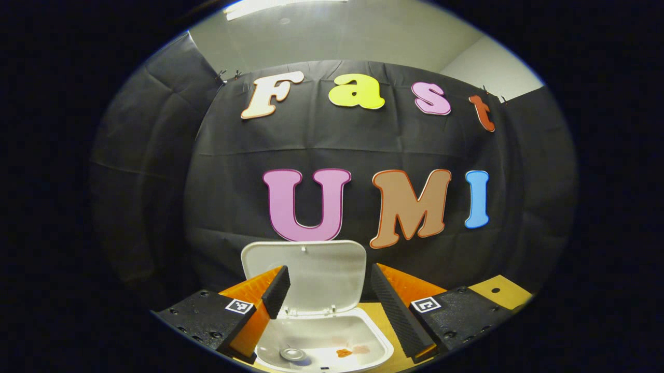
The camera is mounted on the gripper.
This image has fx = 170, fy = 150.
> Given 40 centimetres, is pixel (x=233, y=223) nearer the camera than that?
No
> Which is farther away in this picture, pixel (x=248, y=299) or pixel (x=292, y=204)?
pixel (x=292, y=204)
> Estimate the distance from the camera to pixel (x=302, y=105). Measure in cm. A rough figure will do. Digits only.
57
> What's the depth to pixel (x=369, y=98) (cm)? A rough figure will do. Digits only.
55
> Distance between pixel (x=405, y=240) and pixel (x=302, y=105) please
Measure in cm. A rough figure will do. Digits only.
70
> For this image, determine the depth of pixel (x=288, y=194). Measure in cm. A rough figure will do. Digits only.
55
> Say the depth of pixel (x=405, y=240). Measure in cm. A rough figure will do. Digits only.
52
